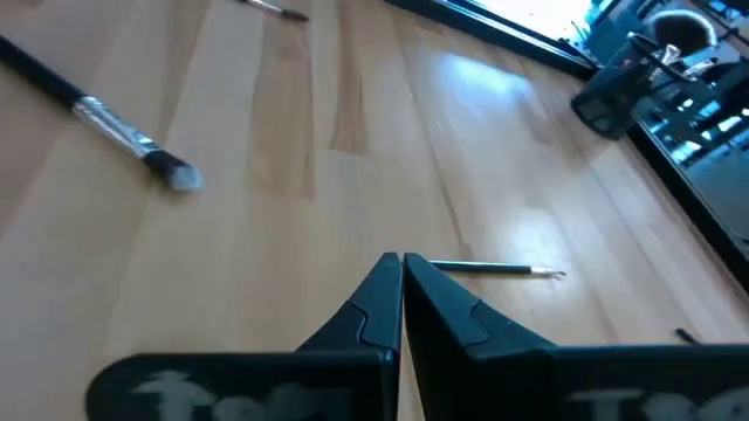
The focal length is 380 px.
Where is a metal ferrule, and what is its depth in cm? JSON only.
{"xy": [91, 110], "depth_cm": 19.4}
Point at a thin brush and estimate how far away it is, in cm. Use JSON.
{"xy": [176, 171], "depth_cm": 19.0}
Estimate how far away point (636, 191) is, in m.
0.423
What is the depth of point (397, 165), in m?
0.280
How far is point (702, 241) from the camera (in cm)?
41.2
